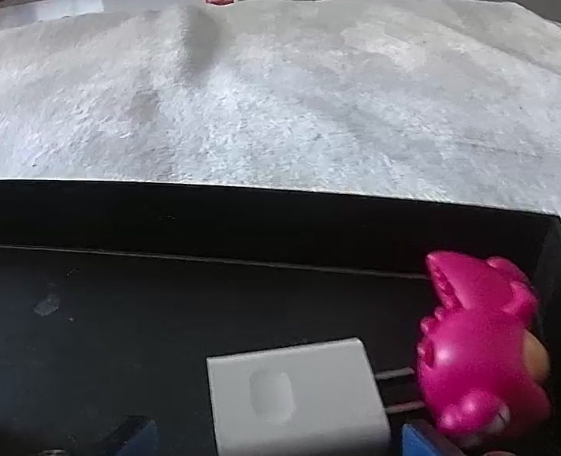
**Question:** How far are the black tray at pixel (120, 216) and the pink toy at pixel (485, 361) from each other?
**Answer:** approximately 137 mm

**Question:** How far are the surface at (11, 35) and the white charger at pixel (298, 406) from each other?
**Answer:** approximately 540 mm

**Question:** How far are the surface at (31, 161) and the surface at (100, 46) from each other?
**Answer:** approximately 196 mm

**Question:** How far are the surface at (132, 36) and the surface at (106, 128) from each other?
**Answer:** approximately 177 mm

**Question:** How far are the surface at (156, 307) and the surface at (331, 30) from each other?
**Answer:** approximately 319 mm

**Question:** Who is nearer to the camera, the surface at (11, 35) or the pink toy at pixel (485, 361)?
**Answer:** the pink toy at pixel (485, 361)

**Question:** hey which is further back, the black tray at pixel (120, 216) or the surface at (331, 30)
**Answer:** the surface at (331, 30)

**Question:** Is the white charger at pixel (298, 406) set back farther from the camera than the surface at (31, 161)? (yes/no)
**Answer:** no

